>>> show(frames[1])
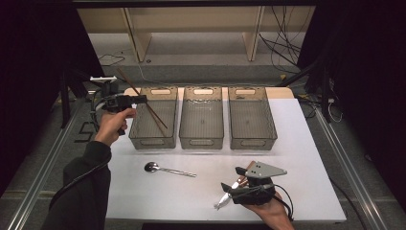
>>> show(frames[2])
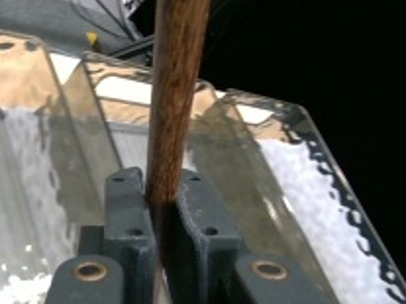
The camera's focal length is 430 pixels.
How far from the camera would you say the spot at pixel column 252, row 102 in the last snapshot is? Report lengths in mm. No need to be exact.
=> 494 mm
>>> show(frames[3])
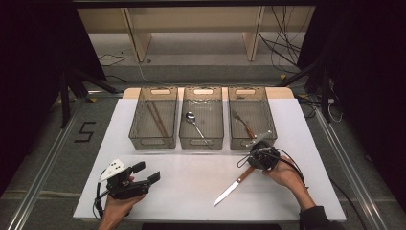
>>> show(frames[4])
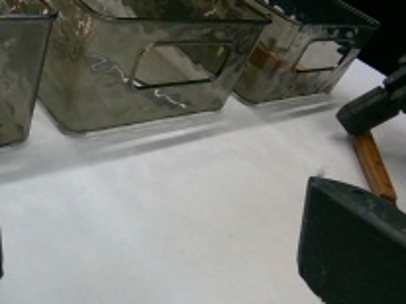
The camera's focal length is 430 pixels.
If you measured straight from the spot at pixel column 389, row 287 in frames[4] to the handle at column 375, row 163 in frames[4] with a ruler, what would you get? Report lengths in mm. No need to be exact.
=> 297 mm
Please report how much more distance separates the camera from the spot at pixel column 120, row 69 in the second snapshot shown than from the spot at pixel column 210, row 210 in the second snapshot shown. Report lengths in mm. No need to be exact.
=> 260 mm
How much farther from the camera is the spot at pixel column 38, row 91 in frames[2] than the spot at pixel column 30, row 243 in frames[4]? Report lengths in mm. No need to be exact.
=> 112 mm
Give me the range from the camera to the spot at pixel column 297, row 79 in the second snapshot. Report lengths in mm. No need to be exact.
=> 1399 mm
